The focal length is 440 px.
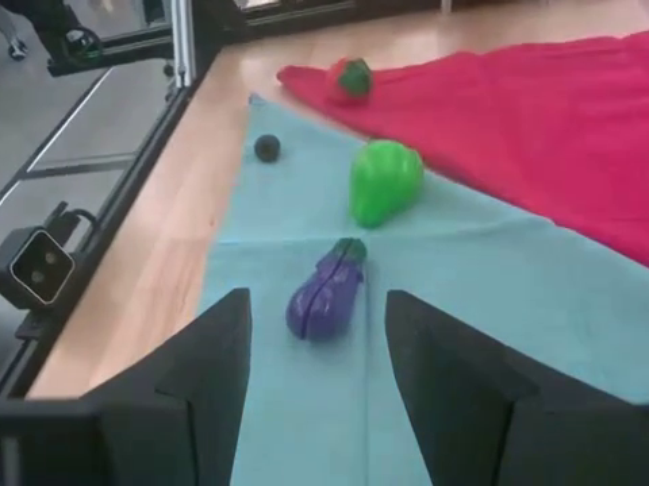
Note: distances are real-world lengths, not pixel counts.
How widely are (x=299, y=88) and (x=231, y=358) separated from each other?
16.40 inches

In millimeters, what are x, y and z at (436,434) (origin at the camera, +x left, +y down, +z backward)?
(-21, 37, -87)

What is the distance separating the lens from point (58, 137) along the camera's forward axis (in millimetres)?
2466

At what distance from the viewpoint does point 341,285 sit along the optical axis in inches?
10.05

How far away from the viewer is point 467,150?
1.129ft

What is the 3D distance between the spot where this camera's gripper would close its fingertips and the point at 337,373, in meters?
0.144

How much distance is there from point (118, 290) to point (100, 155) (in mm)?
2175

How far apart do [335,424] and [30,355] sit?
0.218 meters

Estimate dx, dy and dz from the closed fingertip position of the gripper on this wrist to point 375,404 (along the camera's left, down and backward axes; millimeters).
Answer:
(-25, 65, -118)

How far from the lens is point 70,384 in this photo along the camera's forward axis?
0.886 ft

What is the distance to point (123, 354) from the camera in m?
0.279

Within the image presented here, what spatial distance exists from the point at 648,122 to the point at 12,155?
9.743 ft

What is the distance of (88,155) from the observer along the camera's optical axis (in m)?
2.211

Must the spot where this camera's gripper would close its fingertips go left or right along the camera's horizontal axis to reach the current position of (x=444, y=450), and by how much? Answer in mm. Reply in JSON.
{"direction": "right", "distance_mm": 22}

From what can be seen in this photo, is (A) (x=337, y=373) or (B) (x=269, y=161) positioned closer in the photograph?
(A) (x=337, y=373)

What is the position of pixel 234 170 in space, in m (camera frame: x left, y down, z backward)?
(0.084, -0.067, -0.399)

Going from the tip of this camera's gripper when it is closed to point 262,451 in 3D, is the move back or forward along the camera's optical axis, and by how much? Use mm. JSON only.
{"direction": "forward", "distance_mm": 110}

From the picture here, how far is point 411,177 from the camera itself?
0.302 metres

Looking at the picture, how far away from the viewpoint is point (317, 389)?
0.781 ft

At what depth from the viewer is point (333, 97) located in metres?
0.413

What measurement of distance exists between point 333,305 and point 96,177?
2142 mm

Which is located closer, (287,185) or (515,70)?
(287,185)

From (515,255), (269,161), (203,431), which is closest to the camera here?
(203,431)

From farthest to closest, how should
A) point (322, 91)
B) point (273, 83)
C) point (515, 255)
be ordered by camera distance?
point (273, 83), point (322, 91), point (515, 255)

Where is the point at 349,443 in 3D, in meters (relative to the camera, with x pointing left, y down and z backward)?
(-0.012, 0.098, -0.216)

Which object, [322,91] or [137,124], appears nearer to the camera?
[322,91]

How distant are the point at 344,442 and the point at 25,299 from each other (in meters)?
0.239
